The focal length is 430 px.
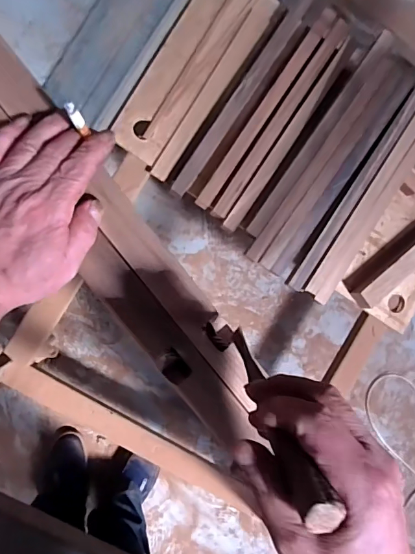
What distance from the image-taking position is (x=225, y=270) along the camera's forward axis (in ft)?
3.77

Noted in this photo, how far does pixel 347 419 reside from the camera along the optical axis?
0.757 ft

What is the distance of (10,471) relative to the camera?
99.4 cm

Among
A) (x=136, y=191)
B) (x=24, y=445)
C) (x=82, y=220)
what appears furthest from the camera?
(x=24, y=445)

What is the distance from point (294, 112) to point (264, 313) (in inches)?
19.13

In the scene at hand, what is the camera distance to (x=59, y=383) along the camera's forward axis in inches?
34.71

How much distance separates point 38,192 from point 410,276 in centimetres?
91.4

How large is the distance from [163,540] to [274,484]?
1041 mm

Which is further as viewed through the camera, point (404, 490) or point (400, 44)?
point (404, 490)

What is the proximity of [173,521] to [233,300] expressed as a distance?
60.3 cm

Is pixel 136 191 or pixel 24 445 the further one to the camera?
pixel 24 445

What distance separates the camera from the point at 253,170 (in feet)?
3.03

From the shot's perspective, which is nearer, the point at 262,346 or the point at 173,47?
the point at 173,47

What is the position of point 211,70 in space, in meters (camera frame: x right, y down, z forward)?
(0.008, -0.424, 0.950)

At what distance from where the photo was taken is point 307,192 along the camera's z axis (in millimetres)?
925

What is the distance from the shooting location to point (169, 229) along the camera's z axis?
1110 millimetres

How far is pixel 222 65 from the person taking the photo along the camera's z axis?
95.4 cm

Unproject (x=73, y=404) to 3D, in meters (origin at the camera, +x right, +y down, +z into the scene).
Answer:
(-0.282, 0.269, 0.881)

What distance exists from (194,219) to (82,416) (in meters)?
0.56

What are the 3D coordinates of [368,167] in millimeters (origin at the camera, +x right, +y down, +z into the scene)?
(337, -225, 946)

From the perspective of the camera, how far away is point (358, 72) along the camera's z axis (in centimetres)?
93.1

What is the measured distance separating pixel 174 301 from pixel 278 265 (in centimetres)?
60.3

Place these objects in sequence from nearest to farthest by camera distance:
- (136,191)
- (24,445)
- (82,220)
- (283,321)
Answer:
1. (82,220)
2. (136,191)
3. (24,445)
4. (283,321)
